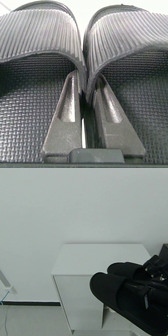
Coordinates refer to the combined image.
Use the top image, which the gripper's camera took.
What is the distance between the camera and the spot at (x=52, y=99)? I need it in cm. 13.9 cm
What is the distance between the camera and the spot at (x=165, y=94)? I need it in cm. 14.6 cm
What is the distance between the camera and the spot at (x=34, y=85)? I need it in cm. 14.5 cm
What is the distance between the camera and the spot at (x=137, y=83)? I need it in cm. 15.2 cm
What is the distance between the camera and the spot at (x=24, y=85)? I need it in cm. 14.1 cm
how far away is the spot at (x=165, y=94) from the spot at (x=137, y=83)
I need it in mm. 26 mm
